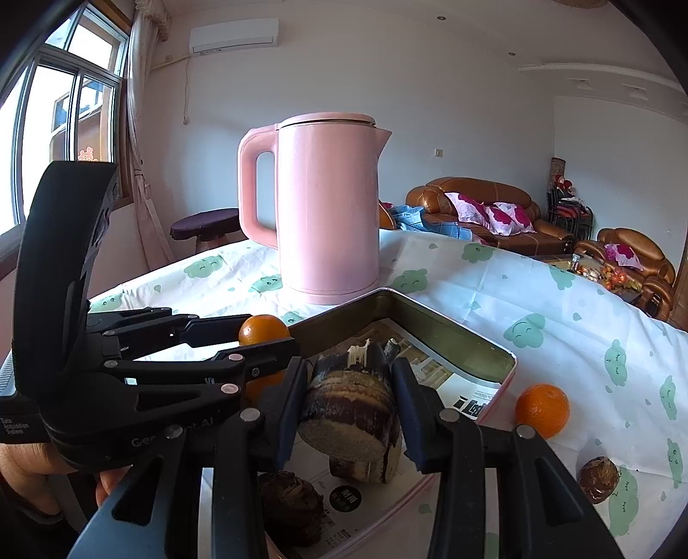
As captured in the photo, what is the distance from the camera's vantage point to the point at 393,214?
1418mm

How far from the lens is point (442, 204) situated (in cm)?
224.3

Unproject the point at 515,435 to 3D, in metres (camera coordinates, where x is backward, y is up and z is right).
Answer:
(-0.061, -0.043, 0.052)

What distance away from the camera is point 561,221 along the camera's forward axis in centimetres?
269.7

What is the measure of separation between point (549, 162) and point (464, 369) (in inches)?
184.76

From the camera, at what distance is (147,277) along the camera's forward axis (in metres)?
0.335

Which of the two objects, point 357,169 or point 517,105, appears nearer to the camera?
point 357,169

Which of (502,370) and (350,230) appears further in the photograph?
(350,230)

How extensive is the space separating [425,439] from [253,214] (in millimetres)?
347

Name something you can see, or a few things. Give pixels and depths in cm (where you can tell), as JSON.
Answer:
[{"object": "small brown fruit", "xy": [598, 479]}, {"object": "brown striped chunk", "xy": [350, 404], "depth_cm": 9.0}, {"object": "dark scaly fruit", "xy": [290, 501], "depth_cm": 9.5}]

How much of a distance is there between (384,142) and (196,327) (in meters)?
0.287

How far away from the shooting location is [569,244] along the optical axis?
7.760 feet

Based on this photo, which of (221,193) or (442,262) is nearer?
(442,262)

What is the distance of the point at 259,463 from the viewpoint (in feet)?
0.202

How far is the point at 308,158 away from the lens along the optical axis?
256mm

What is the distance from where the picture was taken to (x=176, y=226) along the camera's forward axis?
5.277 ft

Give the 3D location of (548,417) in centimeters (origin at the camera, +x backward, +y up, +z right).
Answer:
(-13.5, -8.7, 14.5)

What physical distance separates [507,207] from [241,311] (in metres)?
2.999
